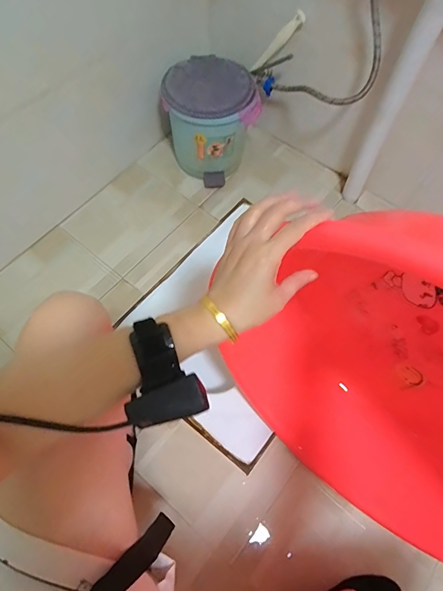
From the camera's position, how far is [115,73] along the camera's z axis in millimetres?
952

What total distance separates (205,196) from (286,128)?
0.344m

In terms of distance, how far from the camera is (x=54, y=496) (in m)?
0.364

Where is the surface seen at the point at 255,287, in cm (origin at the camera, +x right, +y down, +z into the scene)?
(3.2, -0.8, 34.6)

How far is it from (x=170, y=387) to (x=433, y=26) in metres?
0.815

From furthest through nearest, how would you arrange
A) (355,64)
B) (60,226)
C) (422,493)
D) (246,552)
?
(60,226) → (355,64) → (246,552) → (422,493)

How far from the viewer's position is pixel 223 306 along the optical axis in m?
0.349

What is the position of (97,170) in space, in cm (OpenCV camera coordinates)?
(-35.1, -35.6, 104.9)

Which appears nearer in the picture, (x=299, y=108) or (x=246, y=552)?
(x=246, y=552)

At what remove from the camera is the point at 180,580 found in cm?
67.8

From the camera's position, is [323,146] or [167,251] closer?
[167,251]

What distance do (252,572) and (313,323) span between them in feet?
1.584

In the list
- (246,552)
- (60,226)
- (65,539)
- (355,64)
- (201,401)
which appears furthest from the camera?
(60,226)

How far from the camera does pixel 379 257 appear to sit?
0.557m

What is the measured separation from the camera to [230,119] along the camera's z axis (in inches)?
36.14

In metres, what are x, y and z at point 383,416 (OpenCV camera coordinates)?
(0.296, 0.222, 0.679)

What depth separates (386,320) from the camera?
0.626 meters

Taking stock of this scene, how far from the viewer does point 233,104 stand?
2.983 ft

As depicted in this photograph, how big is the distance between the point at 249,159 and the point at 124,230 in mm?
444

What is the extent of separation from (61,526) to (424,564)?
69.0 centimetres

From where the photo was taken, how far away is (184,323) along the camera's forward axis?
0.339m

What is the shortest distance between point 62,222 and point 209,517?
81.5 centimetres
